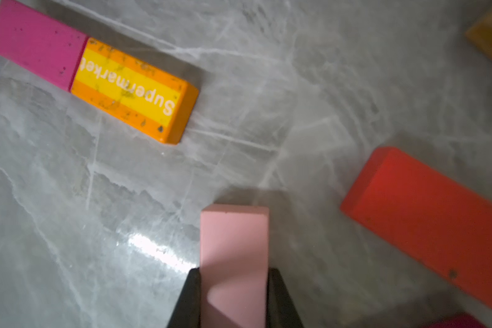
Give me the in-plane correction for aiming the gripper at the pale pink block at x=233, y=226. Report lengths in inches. 0.1 left, 1.0 up
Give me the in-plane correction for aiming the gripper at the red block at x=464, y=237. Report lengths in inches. 3.1 right, 1.3 up
